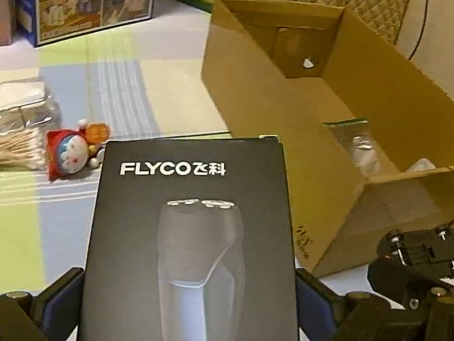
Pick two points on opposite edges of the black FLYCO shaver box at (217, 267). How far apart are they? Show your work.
Actual size ≈ 6.7 cm
Edge pixels: (86, 267), (293, 267)
Size in pixels = 293 − 86 = 207 px
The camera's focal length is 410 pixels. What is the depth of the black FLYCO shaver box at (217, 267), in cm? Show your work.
Distance from the camera = focal length × actual size ÷ size in pixels = 410 × 6.7 ÷ 207 = 13.3 cm
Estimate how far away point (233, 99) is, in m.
0.460
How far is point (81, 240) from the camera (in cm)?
35.2
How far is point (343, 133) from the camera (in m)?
0.441
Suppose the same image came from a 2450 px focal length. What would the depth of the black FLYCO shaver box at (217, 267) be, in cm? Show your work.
Distance from the camera = focal length × actual size ÷ size in pixels = 2450 × 6.7 ÷ 207 = 79.3 cm
